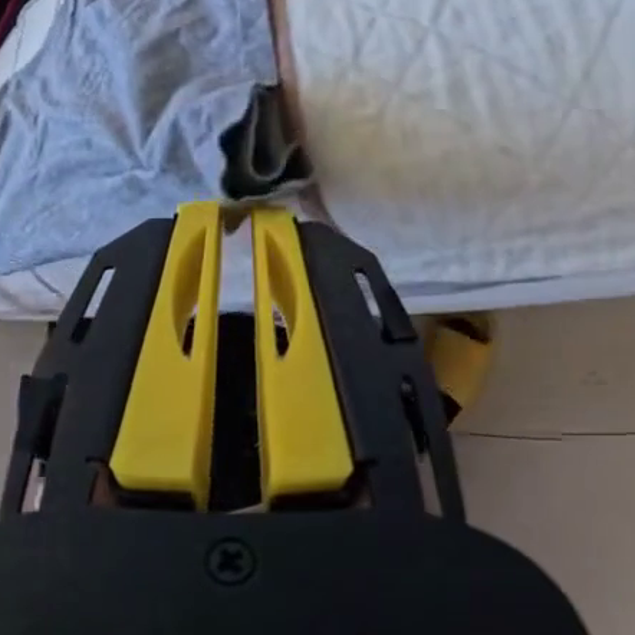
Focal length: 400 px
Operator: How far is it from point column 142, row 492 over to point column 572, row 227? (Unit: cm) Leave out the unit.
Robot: 17.1
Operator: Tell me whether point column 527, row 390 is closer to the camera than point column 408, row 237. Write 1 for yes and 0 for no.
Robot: 0
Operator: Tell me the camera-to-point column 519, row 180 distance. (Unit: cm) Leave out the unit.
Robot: 13.9
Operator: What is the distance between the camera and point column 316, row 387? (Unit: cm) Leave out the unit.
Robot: 7.7
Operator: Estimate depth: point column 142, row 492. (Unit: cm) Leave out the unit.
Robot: 6.0
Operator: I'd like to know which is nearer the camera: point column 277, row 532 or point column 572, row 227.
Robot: point column 277, row 532
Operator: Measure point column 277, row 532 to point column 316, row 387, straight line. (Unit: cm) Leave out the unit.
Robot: 3.0
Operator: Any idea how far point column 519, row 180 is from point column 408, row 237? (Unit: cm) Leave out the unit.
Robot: 5.5
